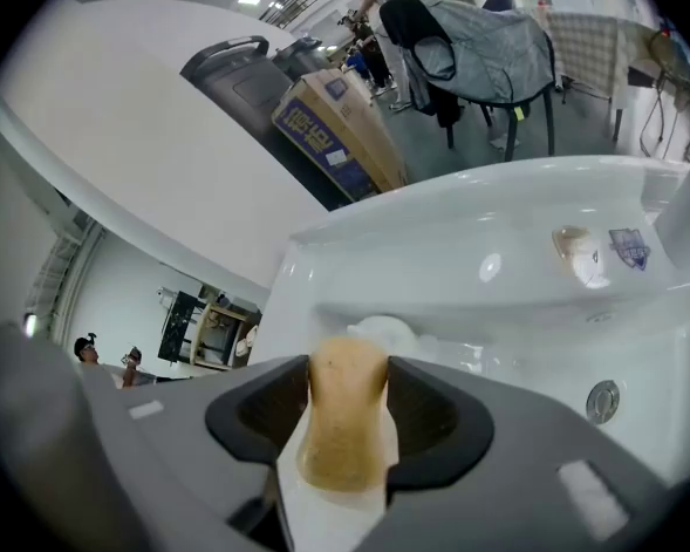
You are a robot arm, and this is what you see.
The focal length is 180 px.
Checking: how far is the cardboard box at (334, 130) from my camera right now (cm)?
42.9 cm

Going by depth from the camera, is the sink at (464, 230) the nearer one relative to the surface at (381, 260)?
yes

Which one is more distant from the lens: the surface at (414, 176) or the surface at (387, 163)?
the surface at (414, 176)

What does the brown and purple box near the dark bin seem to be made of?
It seems to be made of cardboard.

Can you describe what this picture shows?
A gripper holds a tan object in front of a glossy white sink, with a box, a dark bin and a chair covered in clothing in the background.

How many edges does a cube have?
A cube has 12 edges.

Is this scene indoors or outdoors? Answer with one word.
Indoors

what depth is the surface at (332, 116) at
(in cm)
39.3 cm

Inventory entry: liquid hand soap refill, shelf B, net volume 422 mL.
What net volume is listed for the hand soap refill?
The listed net volume is 422 mL.

